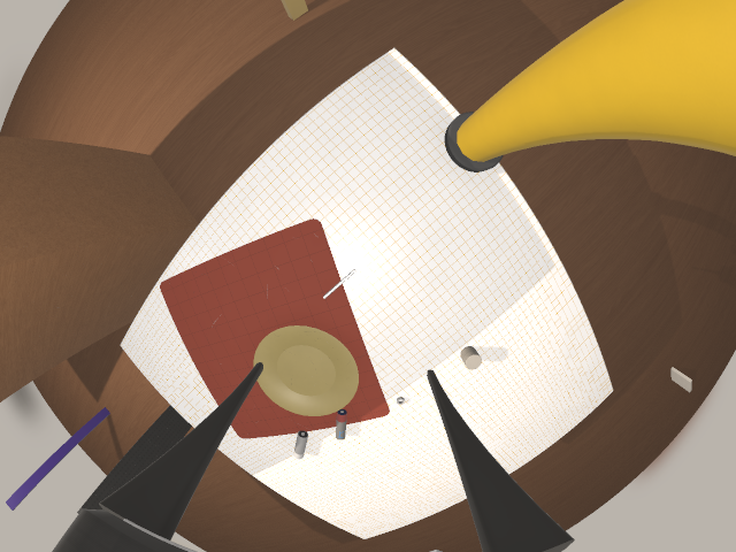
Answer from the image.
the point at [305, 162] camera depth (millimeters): 386
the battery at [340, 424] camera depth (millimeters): 463
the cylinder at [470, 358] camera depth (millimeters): 415
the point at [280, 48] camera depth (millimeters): 1091
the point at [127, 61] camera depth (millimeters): 1045
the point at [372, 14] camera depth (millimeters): 1039
